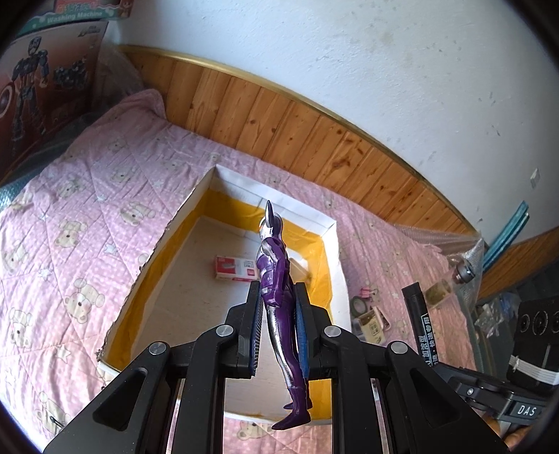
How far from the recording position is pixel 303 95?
530 mm

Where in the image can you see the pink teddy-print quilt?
(82, 244)

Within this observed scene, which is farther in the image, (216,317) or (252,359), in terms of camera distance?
(216,317)

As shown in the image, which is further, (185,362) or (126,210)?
(126,210)

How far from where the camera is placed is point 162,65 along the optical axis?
457 mm

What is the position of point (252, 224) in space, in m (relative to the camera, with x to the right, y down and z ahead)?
(-0.048, -0.004, 0.389)

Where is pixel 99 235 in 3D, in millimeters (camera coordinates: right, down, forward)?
(-290, 12, 268)

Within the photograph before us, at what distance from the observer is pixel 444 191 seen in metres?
0.67

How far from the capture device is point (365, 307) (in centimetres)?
42.5

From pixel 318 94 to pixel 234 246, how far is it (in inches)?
18.24

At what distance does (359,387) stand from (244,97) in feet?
2.13

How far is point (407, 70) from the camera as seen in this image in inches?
16.87

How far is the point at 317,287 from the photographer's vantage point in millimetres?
337

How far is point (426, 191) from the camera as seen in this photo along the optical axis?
0.67 m

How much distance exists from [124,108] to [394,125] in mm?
790

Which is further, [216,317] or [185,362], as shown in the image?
[216,317]

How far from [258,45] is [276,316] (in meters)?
0.63

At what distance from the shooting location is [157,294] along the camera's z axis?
254mm
